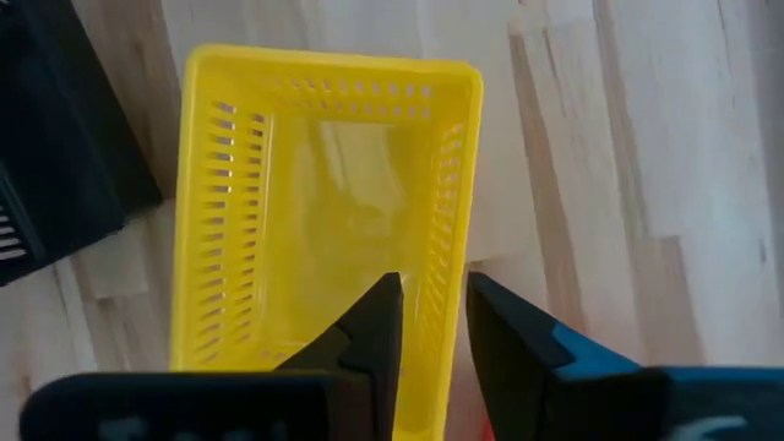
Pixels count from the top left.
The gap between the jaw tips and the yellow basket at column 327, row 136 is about 128 mm.
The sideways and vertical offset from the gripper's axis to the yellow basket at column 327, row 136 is 48 mm to the left and 24 mm up.
